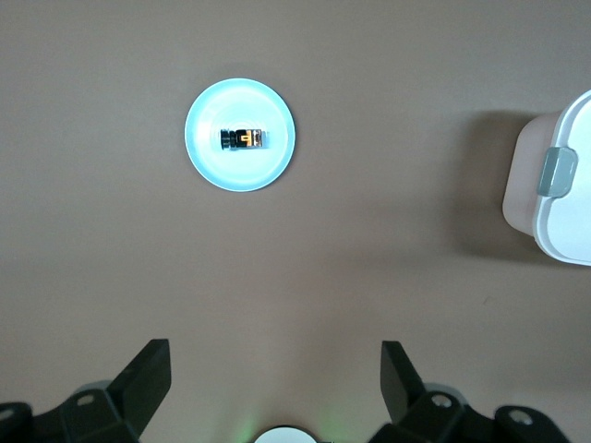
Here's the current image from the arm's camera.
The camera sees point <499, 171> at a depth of 61.9 centimeters.
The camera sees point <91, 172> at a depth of 63.1 centimeters.
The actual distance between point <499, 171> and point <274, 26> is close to 45.3 centimeters.
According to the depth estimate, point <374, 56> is 58.7 centimeters from the camera.
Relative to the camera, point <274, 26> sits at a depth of 58.1 centimeters.
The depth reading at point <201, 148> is 61.2 centimeters.
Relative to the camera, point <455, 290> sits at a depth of 66.1 centimeters.
